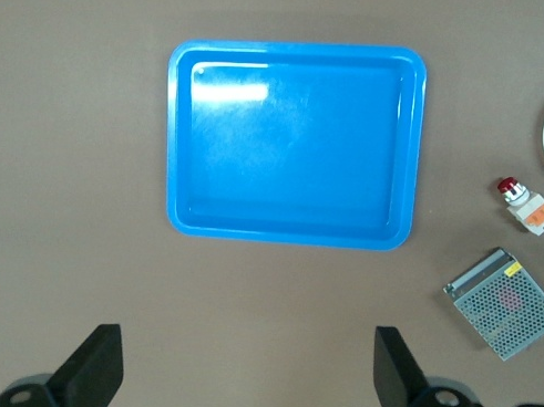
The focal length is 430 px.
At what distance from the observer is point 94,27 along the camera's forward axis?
1.922 ft

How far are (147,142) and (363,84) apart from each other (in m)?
0.311

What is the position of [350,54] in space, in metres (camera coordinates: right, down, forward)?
(0.099, -0.188, 0.534)

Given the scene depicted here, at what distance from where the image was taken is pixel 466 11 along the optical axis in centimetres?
53.4

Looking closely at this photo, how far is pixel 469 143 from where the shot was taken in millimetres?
566

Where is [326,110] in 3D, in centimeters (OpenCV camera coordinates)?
(7.3, -12.7, 57.7)

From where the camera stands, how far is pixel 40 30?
595 millimetres

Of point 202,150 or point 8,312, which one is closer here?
point 202,150

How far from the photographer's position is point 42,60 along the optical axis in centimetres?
60.3

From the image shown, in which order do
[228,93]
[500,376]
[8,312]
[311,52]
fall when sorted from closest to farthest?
[311,52] → [228,93] → [500,376] → [8,312]

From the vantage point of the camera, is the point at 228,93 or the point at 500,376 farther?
the point at 500,376

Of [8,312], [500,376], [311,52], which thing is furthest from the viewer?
[8,312]

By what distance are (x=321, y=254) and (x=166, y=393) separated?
33.6 centimetres

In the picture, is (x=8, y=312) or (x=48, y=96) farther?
(x=8, y=312)

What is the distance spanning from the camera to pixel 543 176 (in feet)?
1.853

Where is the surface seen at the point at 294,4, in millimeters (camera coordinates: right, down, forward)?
(29, -262, 554)

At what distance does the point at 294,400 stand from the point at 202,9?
1.929ft

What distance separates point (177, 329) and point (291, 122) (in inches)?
14.06

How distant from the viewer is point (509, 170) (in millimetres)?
568

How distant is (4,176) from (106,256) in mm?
195

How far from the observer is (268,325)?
25.47 inches

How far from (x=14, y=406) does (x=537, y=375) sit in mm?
710

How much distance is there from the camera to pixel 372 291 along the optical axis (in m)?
0.620
